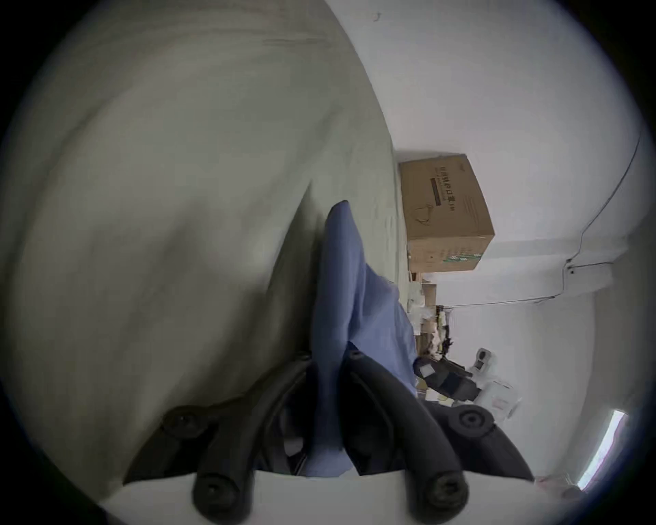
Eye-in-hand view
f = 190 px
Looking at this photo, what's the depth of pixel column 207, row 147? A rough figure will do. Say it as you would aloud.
seven centimetres
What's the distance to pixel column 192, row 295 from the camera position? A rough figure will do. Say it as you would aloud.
six centimetres
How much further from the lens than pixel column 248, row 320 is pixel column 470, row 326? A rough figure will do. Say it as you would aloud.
two hundred forty-seven centimetres
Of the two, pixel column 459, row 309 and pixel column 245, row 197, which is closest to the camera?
pixel column 245, row 197
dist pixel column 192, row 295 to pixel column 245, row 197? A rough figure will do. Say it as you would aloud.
five centimetres
